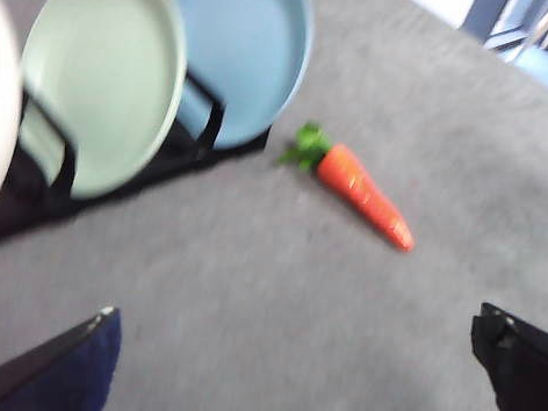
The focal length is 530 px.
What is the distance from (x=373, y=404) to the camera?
0.41 metres

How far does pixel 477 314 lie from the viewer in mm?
500

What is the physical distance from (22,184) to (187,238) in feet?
0.48

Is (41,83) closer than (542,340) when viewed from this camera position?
No

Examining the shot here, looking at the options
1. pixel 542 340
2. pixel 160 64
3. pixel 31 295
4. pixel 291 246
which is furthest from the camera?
pixel 291 246

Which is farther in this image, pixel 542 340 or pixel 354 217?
pixel 354 217

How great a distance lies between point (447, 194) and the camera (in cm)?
62.0

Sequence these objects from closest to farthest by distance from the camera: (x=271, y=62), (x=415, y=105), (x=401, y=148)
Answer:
(x=271, y=62), (x=401, y=148), (x=415, y=105)

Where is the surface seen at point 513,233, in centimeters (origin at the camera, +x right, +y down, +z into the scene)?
(27.6, 3.3, 59.6)

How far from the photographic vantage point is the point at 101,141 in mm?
486

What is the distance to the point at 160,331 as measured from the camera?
416 mm

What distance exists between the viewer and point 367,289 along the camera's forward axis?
19.26 inches

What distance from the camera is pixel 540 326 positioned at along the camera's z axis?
1.657 ft

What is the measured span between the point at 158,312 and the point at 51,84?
245 mm

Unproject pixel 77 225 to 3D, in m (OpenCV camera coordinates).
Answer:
(-0.172, 0.018, 0.474)

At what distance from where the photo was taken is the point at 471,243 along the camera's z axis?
1.869ft

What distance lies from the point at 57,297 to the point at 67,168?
0.11 metres

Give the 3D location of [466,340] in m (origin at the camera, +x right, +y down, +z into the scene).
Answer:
(0.176, 0.124, 0.474)

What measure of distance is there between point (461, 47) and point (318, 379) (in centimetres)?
71.2

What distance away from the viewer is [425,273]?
0.52 m

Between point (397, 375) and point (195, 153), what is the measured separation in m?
0.29

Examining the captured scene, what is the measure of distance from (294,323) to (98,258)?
0.17m

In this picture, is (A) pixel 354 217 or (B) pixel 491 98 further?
(B) pixel 491 98
